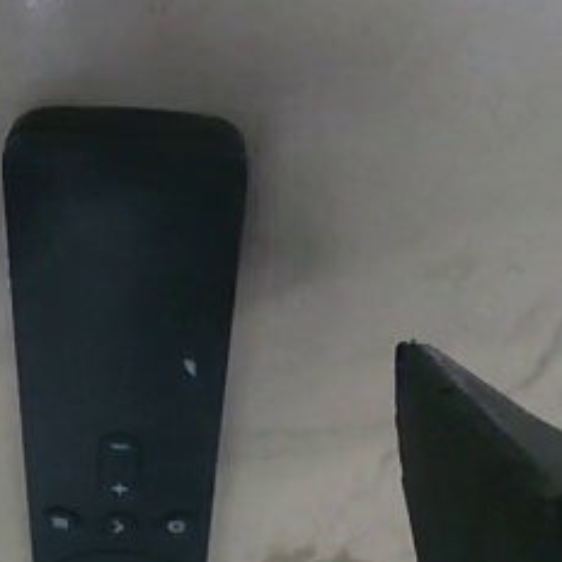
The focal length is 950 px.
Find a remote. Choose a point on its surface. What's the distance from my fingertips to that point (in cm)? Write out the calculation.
Where the fingertips would meet: at (159, 355), depth ≈ 14.8 cm
Remote: at (124, 202), depth ≈ 14.8 cm
Forward = object depth − fingertip depth = 14.8 − 14.8 = 0.0 cm
Right of the fingertips ≈ -0.5 cm
Down from the fingertips ≈ -2.4 cm
Total distance = √(forward² + right² + down²) = √(0.0² + (-0.5)² + (-2.4)²) = 2.5 cm
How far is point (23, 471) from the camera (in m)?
0.20
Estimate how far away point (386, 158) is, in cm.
15.8
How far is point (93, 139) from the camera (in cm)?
14.4
